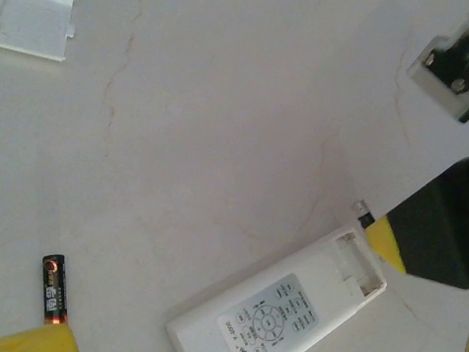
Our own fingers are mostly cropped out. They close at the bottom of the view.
Query: Question for the scene: gripper goes 8 inches ahead in its facing direction — is the remote control seen at (x=273, y=322) still beyond it? Format: JSON
Result: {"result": false}
Query: Looking at the image, is the detached white battery cover seen at (x=32, y=29) situated on the gripper's left or right? Format: JSON
Result: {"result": "left"}
Query: Along the approach direction, how far is the detached white battery cover seen at (x=32, y=29) past the fingertips? In inches, please. Format: JSON
Result: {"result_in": 7.7}
Query: Is the detached white battery cover seen at (x=32, y=29) higher or lower than the gripper's aim point in the wrist camera, and by what distance? In inches, please. Format: JSON Use signs: + is down.
Result: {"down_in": -2.5}
